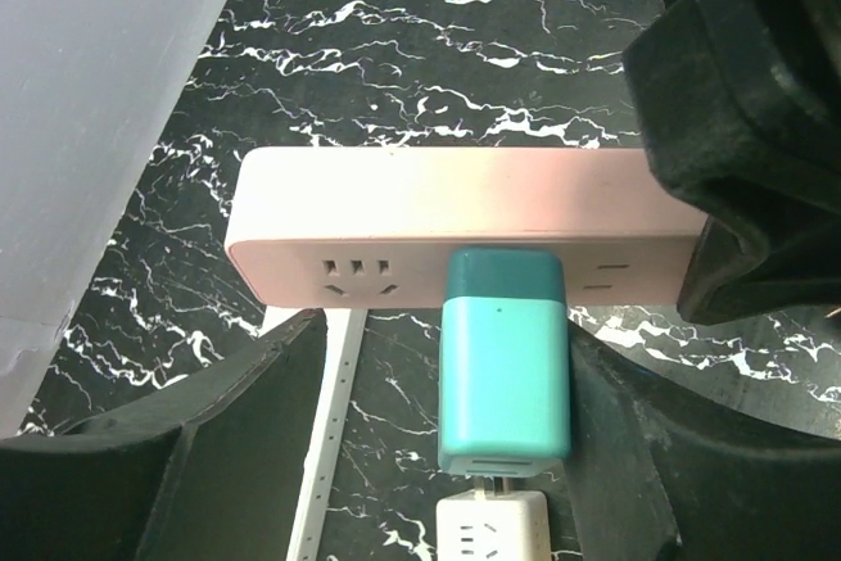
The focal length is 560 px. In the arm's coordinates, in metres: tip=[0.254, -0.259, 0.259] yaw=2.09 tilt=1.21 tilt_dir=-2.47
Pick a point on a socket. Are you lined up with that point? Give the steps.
Socket: pixel (353, 217)
Where the gripper would land, going straight down: (575, 389)
Offset right in the picture ≈ -0.003 m
Offset up in the picture ≈ 0.018 m
Picture right, in the arm's axes = (cos(yaw), sin(yaw)) = (cos(2.09), sin(2.09)) = (-0.496, 0.868)
Picture up, in the arm's axes = (-sin(yaw), cos(yaw)) = (-0.868, -0.496)
Move = offset right × picture right + offset up × picture up = -0.003 × (-0.496, 0.868) + 0.018 × (-0.868, -0.496) = (-0.014, -0.012) m
Goal = tip + move = (0.254, -0.259) + (-0.014, -0.012) = (0.240, -0.271) m
Distance to move = √((-0.014)² + (-0.012)²) = 0.018 m
Lined up (within 0.02 m)? 0.018 < 0.02, so yes
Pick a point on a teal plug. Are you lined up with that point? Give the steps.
Teal plug: pixel (505, 407)
Where the gripper would land, going straight down: (575, 389)
Offset right in the picture ≈ 0.028 m (as if seen from straight overhead; perspective puts the point's pixel left of the landing spot)
Offset up in the picture ≈ -0.023 m
Picture right, in the arm's axes = (cos(yaw), sin(yaw)) = (cos(2.09), sin(2.09)) = (-0.496, 0.868)
Picture up, in the arm's axes = (-sin(yaw), cos(yaw)) = (-0.868, -0.496)
Move = offset right × picture right + offset up × picture up = 0.028 × (-0.496, 0.868) + (-0.023) × (-0.868, -0.496) = (0.006, 0.036) m
Goal = tip + move = (0.254, -0.259) + (0.006, 0.036) = (0.260, -0.223) m
Distance to move = √(0.006² + 0.036²) = 0.036 m
Lined up (within 0.02 m)? 0.036 ≥ 0.02, so no
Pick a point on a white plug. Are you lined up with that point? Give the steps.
White plug: pixel (489, 523)
Where the gripper would land, going straight down: (575, 389)
Offset right in the picture ≈ -0.044 m
Offset up in the picture ≈ -0.076 m
Picture right, in the arm's axes = (cos(yaw), sin(yaw)) = (cos(2.09), sin(2.09)) = (-0.496, 0.868)
Picture up, in the arm's axes = (-sin(yaw), cos(yaw)) = (-0.868, -0.496)
Move = offset right × picture right + offset up × picture up = -0.044 × (-0.496, 0.868) + (-0.076) × (-0.868, -0.496) = (0.088, 0.000) m
Goal = tip + move = (0.254, -0.259) + (0.088, 0.000) = (0.342, -0.259) m
Distance to move = √(0.088² + 0.000²) = 0.088 m
Lined up (within 0.02 m)? 0.088 ≥ 0.02, so no
